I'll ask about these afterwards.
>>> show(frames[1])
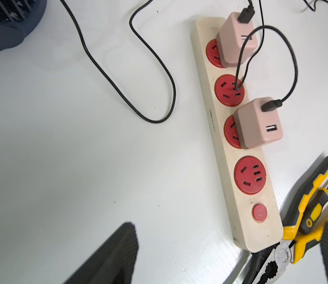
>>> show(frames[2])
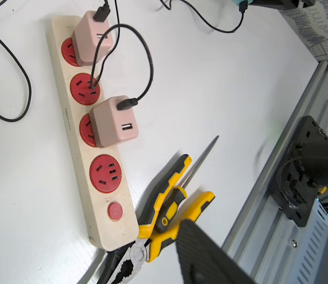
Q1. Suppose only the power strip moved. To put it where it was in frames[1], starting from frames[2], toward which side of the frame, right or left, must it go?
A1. right

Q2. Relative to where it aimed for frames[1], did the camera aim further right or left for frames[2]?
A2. right

